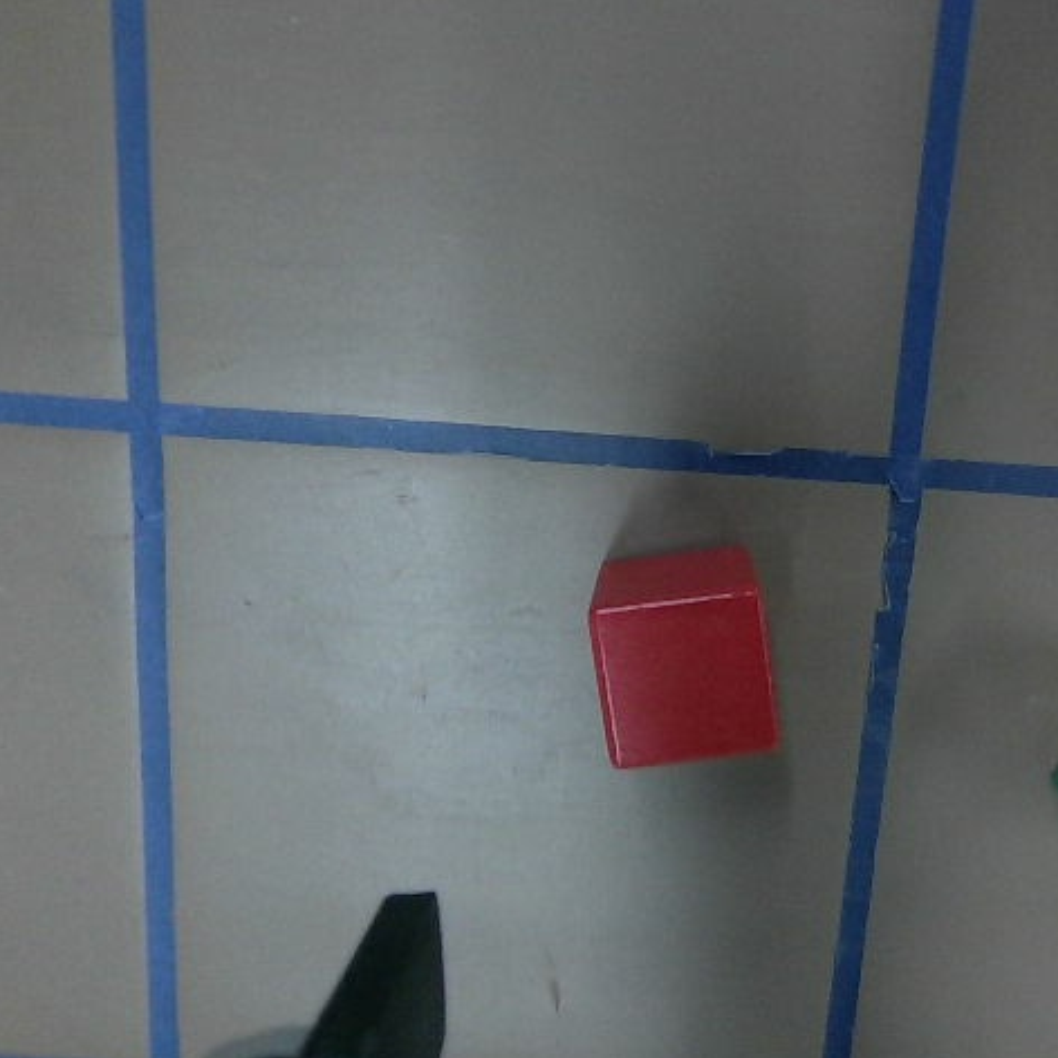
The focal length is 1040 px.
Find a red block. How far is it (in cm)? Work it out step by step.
Position in the image: (675, 622)
Edge pixels: (597, 667), (768, 646)
Apparent size = sqrt((768 - 597)**2 + (667 - 646)**2) = 172 px
Real size ~ 4.7 cm
Distance = focal length * real size / apparent size = 1040 * 4.7 / 172 = 28.4 cm
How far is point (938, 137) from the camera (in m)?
0.30
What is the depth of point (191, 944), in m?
0.36
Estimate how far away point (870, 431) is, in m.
0.32
